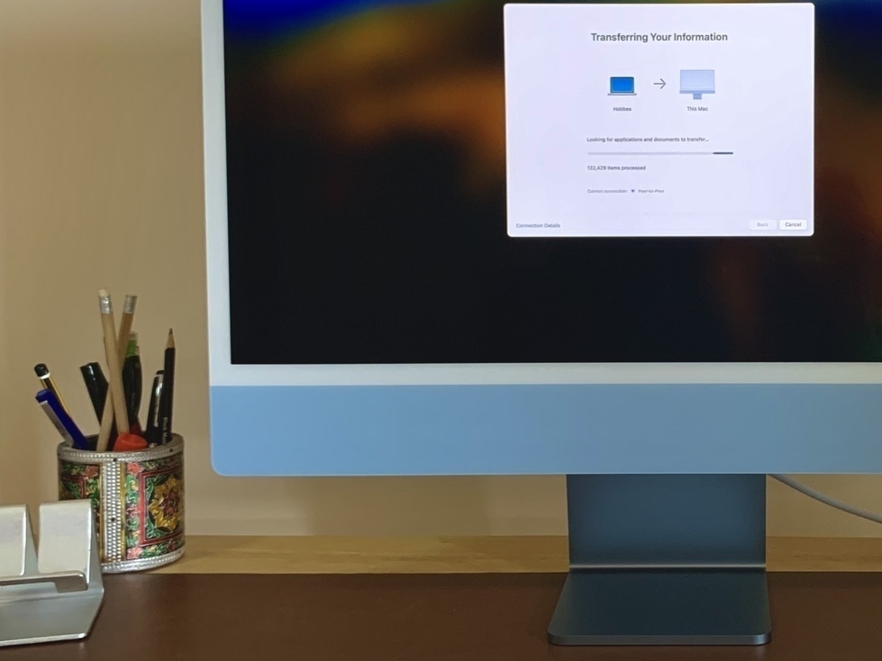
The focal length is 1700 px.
> How wide is the imac aluminum stand @ (665, 562) where the fingers would close on it (centimetres)?
About 11.6 cm.
> how far away is the imac aluminum stand @ (665, 562) from the camera in this shot
Answer in centimetres.
About 99.8 cm.
